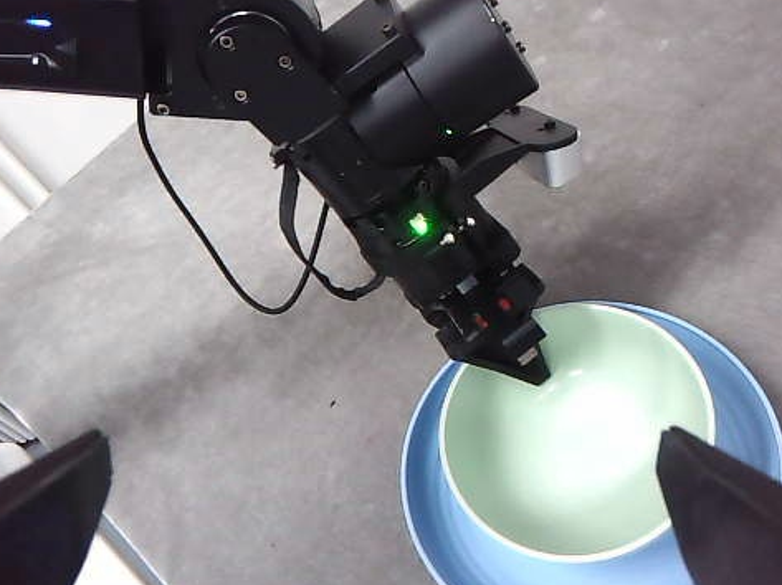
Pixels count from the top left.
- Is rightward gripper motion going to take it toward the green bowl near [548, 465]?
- Yes
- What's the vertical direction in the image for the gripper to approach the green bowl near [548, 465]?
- Down
